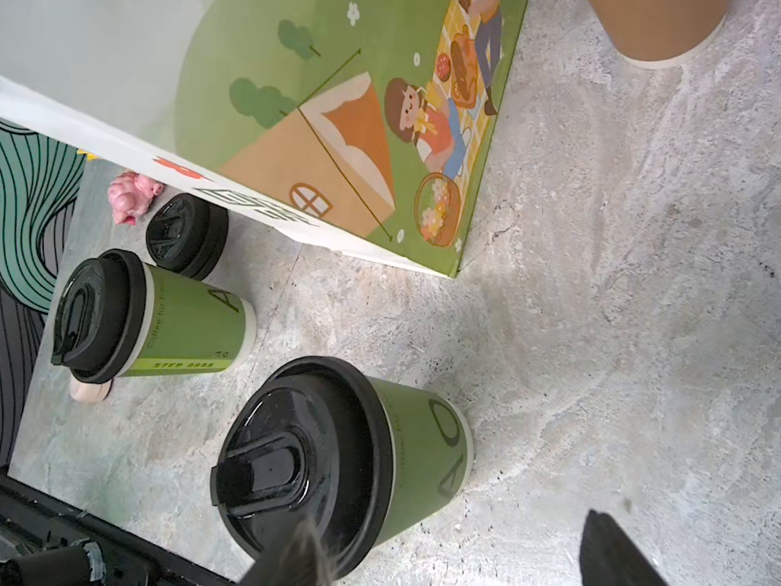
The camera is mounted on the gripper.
Prompt: What sign is the green paper cup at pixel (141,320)'s horizontal offset from centre if leftward counts as positive, negative or positive?
Response: positive

Prompt: Holding the gripper still, which way must the green paper cup be shifted, right or left as the camera sees it, to end up at the gripper?
Response: right

Prompt: Which image direction, left or right, takes a centred tool away from the round black lid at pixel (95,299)?
Response: right

